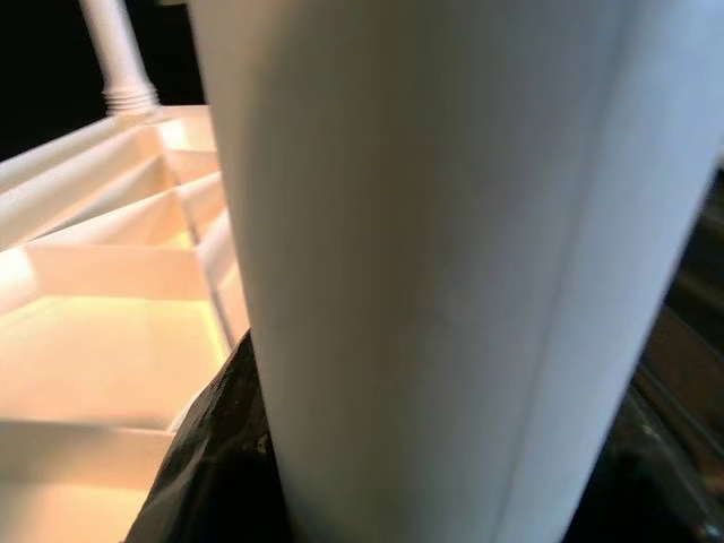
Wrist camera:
<question>Is the point at (35,320) in excess of 10 cm from the lens?
1) Yes 2) No</question>
<answer>1)</answer>
<question>Measured from the camera, is the point at (220,380) farther than the point at (576,164)?
1) No 2) Yes</question>
<answer>2)</answer>
<question>Can you tell how far the point at (399,105) is from the camera?
1) 8 cm 2) 4 cm 3) 16 cm</question>
<answer>2)</answer>
<question>What's the depth to the point at (491,215)?
1) 16 cm 2) 5 cm 3) 9 cm</question>
<answer>2)</answer>
<question>How far is the point at (293,475) from where the picture was taken?
1) 6 cm 2) 13 cm</question>
<answer>1)</answer>
<question>the depth at the point at (515,37), in centimeters?</question>
<answer>4 cm</answer>
